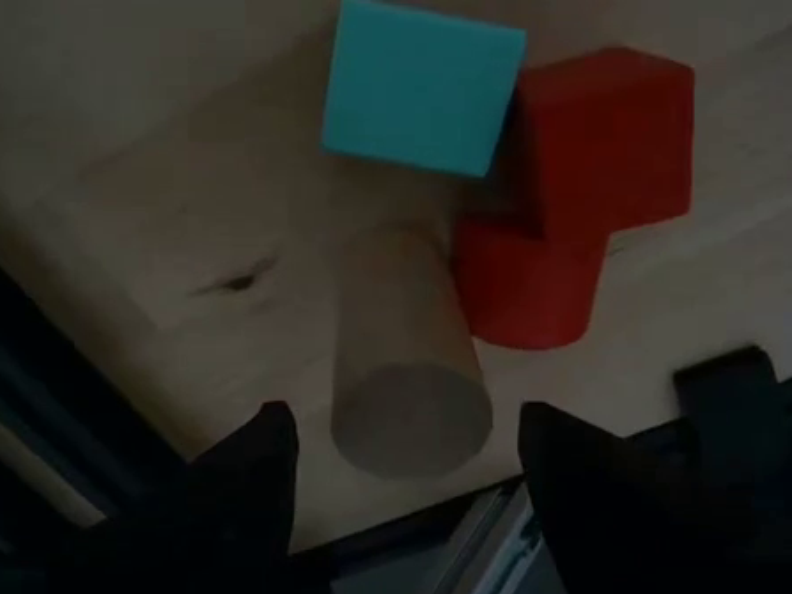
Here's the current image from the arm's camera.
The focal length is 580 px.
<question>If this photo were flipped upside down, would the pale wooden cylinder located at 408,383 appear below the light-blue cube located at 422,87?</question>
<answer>No</answer>
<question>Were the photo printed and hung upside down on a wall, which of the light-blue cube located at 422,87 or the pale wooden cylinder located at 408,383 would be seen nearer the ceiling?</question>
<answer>The pale wooden cylinder</answer>
